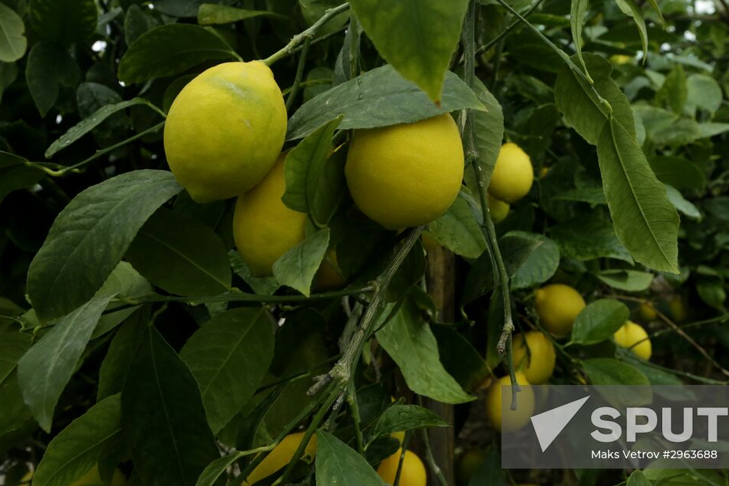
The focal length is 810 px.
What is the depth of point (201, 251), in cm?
50.6
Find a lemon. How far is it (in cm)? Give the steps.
Pixel: (225, 130)
Endpoints: (190, 196), (260, 62)
Size in the image = sqrt((260 - 190)^2 + (196 - 62)^2) = 151 px
Actual size ≈ 7.9 cm
Distance from the camera = focal length * actual size / size in the image = 810 * 7.9 / 151 = 42.4 cm
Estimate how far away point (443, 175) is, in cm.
43.2
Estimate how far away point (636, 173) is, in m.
0.51
